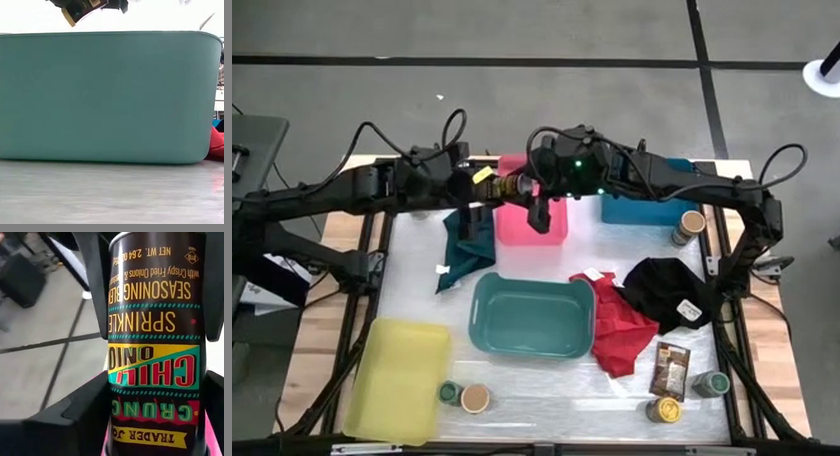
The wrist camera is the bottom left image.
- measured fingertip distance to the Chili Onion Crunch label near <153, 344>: 4 centimetres
